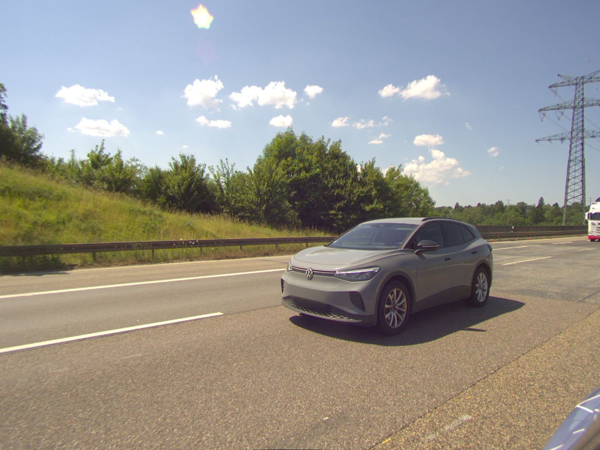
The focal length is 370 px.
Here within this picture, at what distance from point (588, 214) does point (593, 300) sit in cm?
3807

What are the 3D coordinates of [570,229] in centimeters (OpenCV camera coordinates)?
(3594, 57, 5066)

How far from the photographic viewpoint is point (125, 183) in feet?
84.0

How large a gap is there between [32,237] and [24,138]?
1215 centimetres

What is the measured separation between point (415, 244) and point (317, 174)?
85.4 ft

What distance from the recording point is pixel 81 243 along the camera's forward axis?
12.4 m

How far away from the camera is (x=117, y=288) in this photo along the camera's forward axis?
26.7 feet

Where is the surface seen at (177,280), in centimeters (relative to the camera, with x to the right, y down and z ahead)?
(-314, 136, 944)

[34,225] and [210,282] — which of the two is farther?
[34,225]

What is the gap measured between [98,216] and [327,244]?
1457cm

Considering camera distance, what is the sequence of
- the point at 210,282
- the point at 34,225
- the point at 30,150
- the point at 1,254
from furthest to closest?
the point at 30,150
the point at 34,225
the point at 1,254
the point at 210,282

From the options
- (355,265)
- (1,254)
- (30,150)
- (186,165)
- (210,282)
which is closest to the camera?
(355,265)

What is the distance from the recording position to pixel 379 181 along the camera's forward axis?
2971cm

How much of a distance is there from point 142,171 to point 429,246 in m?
27.9

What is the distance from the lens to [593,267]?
1303 centimetres

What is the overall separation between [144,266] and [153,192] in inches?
632

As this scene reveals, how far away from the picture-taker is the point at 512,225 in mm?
40562

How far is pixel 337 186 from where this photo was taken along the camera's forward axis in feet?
98.7

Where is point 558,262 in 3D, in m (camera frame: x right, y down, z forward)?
(9.75, 1.36, 14.38)

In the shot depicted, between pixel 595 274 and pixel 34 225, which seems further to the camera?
pixel 34 225

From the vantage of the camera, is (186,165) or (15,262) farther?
(186,165)

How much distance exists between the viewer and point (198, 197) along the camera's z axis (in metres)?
27.4

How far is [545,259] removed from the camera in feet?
52.1
